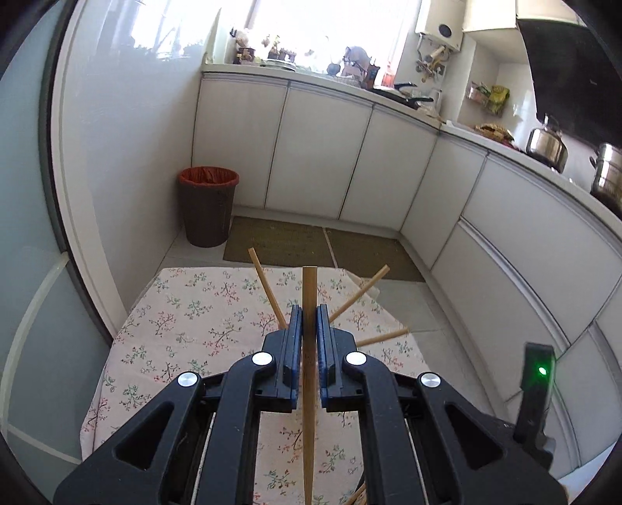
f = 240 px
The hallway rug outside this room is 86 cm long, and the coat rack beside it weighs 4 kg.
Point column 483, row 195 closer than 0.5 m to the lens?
no
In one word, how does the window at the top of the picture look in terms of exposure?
Overexposed
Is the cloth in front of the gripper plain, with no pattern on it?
No, the cloth has a floral pattern.
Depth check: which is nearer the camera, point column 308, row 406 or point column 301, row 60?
point column 308, row 406
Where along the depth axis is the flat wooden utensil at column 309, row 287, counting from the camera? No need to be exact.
0.12 m
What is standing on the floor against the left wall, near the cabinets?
It is a dark brown trash bin with a reddish liner.
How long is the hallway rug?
The hallway rug is 86 cm long.
